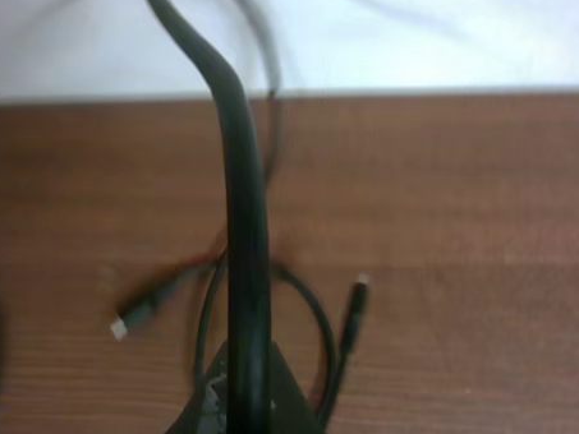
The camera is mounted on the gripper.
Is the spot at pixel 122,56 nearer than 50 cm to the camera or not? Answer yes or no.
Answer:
Yes
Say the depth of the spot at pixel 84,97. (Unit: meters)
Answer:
The depth is 0.353 m.
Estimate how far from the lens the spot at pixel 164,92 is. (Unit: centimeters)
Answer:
I'd estimate 35.1 cm.
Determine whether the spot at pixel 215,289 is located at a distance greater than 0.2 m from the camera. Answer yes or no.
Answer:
Yes
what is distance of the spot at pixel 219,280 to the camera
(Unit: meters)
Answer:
Its depth is about 0.300 m.
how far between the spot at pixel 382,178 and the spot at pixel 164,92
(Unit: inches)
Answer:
Roughly 7.8 in.
